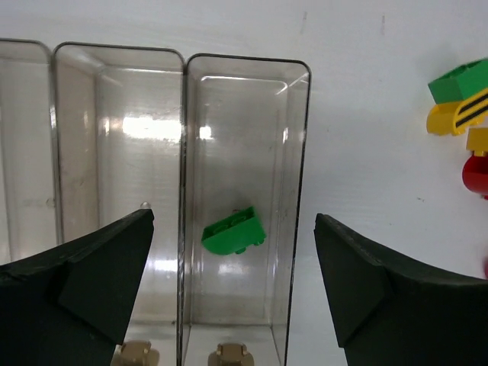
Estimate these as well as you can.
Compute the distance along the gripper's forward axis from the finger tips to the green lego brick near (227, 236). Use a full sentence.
Measured along the approach axis, the fingertips are short of the green lego brick near (227, 236) by 3.2 centimeters.
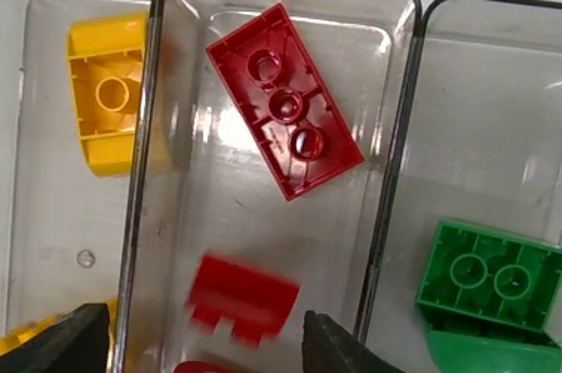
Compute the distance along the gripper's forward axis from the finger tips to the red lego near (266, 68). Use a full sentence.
Measured along the approach axis, the fingertips are short of the red lego near (266, 68) by 10.9 centimeters.
